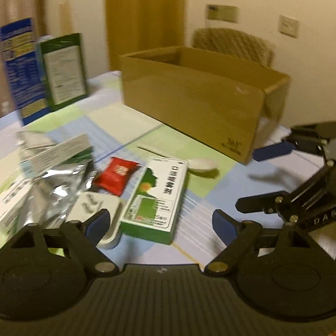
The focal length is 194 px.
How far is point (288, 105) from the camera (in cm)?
73.6
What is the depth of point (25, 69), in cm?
34.0
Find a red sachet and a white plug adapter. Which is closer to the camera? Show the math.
Red sachet: pixel (117, 172), depth ≈ 26.6 cm
White plug adapter: pixel (107, 201), depth ≈ 21.5 cm
Comparison: 21.5 < 26.6
Closer: white plug adapter
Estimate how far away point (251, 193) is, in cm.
25.4
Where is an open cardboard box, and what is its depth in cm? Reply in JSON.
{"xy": [197, 98], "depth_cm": 29.7}
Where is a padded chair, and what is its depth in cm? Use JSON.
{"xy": [233, 45], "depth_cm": 71.7}
